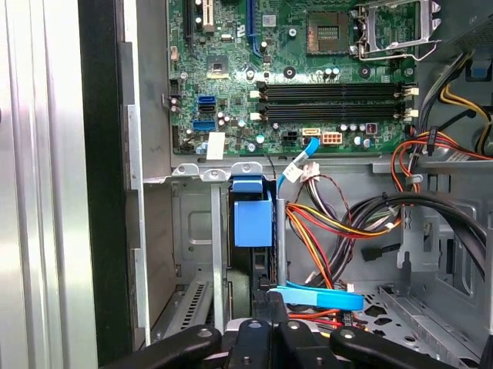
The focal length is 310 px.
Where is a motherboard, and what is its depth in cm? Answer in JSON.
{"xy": [266, 72], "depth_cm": 30.2}
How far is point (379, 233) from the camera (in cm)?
26.1
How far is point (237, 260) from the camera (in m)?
0.178
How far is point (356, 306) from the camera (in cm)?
17.2
